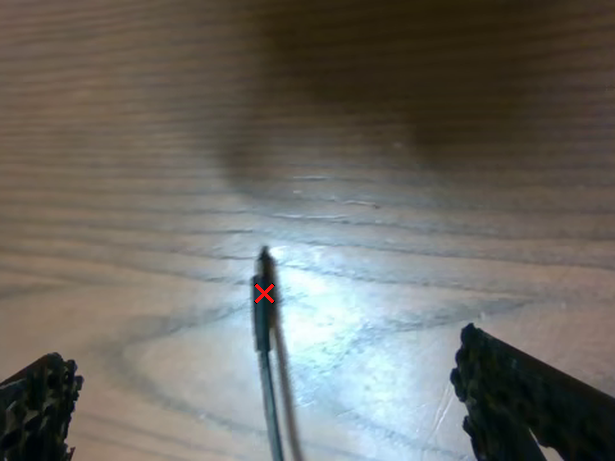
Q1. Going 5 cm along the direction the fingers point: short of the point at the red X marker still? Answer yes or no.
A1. Yes.

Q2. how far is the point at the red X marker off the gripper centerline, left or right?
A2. About 0.6 cm to the right, I think.

